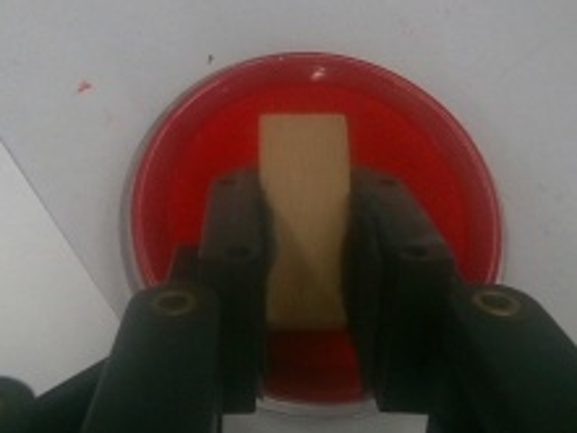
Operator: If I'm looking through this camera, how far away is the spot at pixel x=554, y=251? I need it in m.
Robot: Around 0.136 meters.
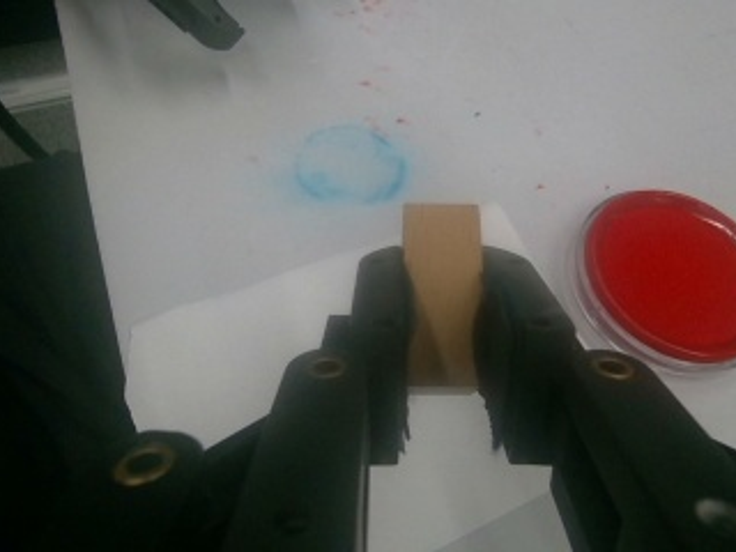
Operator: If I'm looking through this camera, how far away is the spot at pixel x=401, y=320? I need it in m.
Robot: Around 0.079 meters.
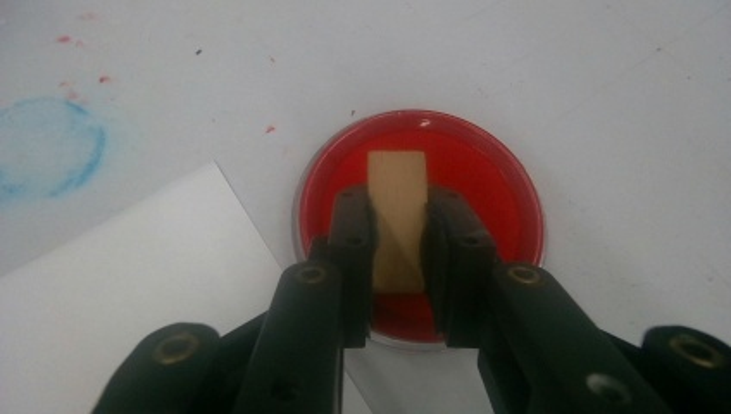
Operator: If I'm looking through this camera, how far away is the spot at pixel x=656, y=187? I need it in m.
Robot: Around 0.139 meters.
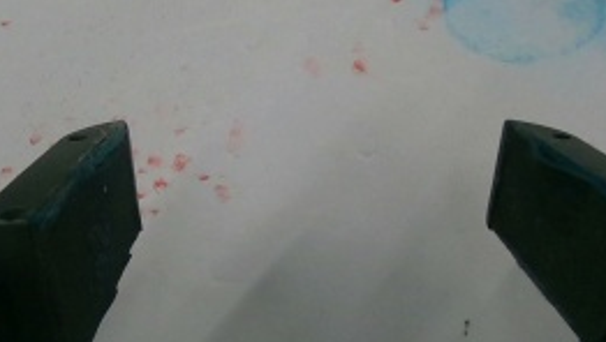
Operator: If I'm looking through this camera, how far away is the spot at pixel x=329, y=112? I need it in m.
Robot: Around 0.145 meters.
